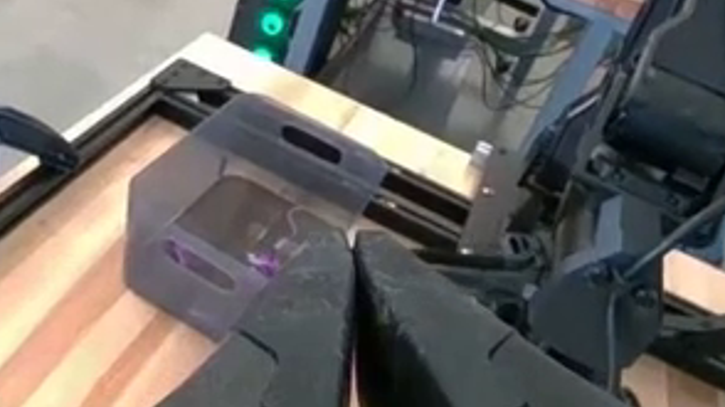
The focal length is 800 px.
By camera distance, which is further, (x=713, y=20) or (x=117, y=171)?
(x=117, y=171)

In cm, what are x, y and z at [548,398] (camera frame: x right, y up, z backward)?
(1.4, -1.5, -6.6)

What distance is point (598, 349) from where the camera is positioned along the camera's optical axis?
418 millimetres

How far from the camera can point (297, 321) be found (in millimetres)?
77

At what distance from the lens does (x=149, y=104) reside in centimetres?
71.9

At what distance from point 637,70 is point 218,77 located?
17.88 inches

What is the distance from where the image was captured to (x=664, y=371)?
0.700 m

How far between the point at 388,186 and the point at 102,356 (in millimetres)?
335

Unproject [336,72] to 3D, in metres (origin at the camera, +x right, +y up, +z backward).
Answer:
(-0.087, 0.414, -2.498)

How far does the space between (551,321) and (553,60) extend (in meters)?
2.743

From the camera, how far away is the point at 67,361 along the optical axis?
500mm

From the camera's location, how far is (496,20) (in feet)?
9.950

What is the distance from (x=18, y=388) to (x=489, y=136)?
2.267m

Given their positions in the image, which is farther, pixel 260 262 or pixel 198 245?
pixel 260 262

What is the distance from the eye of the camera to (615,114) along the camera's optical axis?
17.38 inches

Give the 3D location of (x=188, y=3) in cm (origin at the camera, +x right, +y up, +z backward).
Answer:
(-64.3, 73.5, -284.4)

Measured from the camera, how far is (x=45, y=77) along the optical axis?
221.0 cm

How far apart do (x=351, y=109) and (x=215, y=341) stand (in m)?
0.362

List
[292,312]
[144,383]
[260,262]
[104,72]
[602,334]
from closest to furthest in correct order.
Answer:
[292,312] < [602,334] < [144,383] < [260,262] < [104,72]

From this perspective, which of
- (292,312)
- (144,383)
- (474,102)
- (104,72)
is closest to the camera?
(292,312)

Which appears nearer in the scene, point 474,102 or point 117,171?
point 117,171

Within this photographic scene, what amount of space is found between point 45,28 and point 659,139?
92.55 inches

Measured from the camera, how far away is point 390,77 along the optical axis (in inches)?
106.63
